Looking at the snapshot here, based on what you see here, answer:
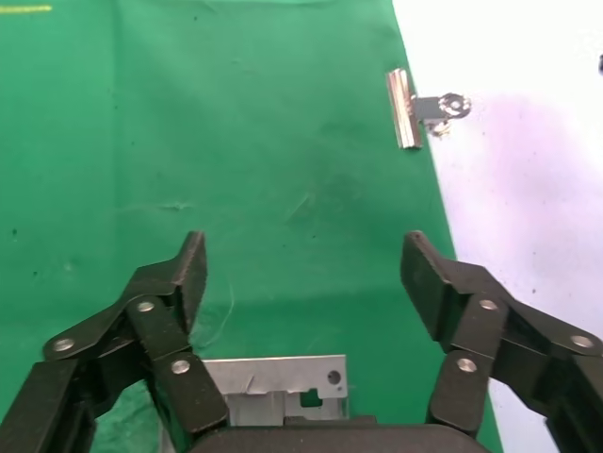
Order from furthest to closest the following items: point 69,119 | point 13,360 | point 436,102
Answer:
point 436,102 → point 69,119 → point 13,360

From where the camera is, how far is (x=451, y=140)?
337 millimetres

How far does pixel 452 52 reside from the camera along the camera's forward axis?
1.203 feet

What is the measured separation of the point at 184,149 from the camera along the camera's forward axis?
0.295 metres

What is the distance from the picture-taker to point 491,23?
1.266 feet

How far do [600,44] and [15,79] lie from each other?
508 millimetres

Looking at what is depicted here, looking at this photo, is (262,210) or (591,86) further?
(591,86)

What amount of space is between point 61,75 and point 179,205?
0.448ft

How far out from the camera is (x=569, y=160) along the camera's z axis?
0.352m

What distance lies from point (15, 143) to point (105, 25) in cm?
12.0

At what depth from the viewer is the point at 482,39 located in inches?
14.86

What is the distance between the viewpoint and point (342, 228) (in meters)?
0.296

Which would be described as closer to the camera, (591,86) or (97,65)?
(97,65)

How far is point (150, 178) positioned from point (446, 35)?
0.285 m

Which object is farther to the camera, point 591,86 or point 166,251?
point 591,86

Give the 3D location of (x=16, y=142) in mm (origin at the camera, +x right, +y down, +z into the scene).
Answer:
(-197, -58, 275)

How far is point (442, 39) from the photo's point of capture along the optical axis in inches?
14.54

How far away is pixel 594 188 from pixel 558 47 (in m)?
0.140

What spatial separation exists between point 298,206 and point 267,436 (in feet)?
0.772

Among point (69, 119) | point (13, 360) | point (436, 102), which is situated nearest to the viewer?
point (13, 360)

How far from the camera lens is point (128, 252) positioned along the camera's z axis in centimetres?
26.4

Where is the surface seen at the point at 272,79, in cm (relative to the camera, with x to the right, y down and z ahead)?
(-2.3, -11.7, 33.0)

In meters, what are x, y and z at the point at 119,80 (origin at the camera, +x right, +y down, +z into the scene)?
(-0.138, -0.110, 0.306)
